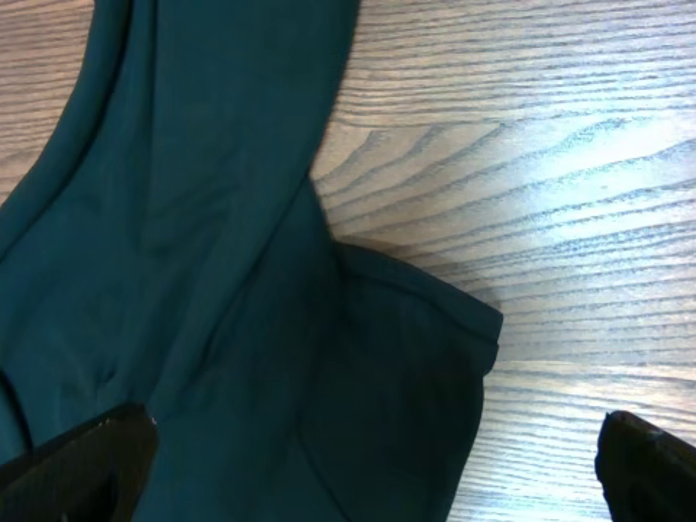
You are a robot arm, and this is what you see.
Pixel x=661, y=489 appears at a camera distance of 7.2 cm.
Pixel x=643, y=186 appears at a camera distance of 21.1 cm.
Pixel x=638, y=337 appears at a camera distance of 21.8 cm.
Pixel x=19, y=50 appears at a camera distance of 29.2 cm.
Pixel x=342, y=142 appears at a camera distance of 24.6 cm.
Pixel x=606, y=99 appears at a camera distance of 21.1 cm.
